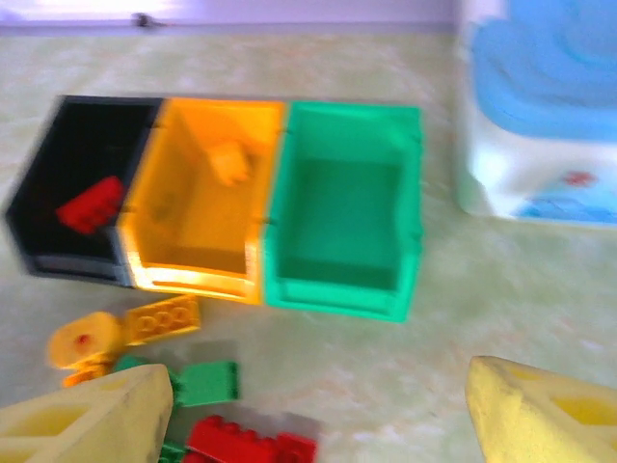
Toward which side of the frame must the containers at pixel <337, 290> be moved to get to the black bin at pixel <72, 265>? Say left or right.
Left.

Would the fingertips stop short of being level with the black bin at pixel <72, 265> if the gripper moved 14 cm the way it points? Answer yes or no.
Yes.

